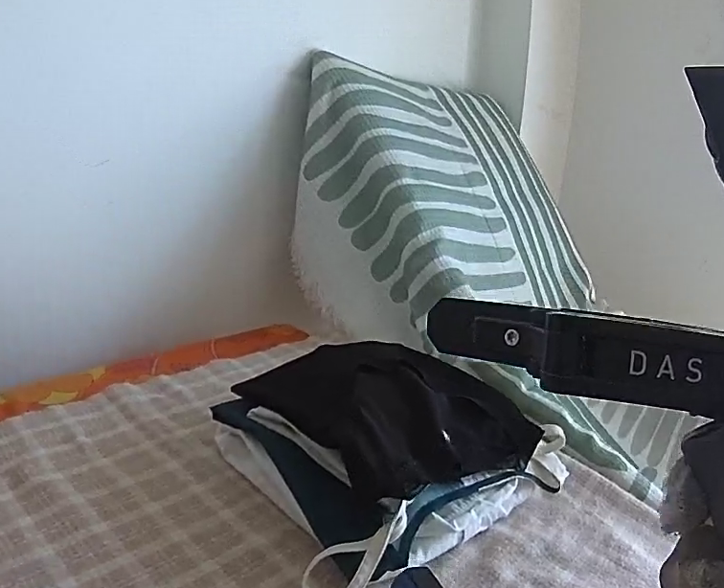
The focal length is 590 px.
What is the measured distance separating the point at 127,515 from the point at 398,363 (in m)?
0.288

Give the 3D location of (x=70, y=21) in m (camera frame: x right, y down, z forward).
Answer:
(-0.325, -0.356, 0.617)

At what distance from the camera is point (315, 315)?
3.084 feet

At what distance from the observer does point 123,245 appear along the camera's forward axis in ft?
2.460

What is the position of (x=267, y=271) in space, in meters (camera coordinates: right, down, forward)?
(-0.156, -0.038, 0.986)

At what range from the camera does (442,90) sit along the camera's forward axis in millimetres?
1272

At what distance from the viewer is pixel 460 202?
1.015 metres

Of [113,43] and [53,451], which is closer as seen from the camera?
[53,451]

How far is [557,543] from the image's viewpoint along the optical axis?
48.1 centimetres

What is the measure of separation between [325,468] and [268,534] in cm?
6.9

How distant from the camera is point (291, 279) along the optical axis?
103.6 centimetres

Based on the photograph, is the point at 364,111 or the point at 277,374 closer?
the point at 277,374

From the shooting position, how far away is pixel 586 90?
5.489ft

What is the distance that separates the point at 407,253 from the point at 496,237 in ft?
0.839

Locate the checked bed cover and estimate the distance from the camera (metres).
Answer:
(12, 546), 0.353 metres

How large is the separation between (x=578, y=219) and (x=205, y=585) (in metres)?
1.682

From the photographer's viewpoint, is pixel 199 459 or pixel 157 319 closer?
pixel 199 459

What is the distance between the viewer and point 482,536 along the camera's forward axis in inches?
18.73
